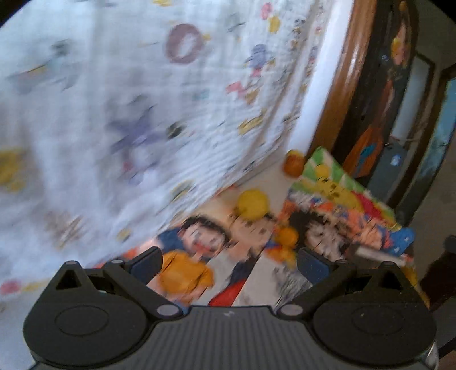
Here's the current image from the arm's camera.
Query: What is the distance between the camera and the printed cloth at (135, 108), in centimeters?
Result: 13.1
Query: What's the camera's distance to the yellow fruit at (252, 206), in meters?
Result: 0.352
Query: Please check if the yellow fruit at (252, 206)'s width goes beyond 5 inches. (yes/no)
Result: No.
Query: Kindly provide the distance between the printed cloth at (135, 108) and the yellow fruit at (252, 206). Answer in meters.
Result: 0.257
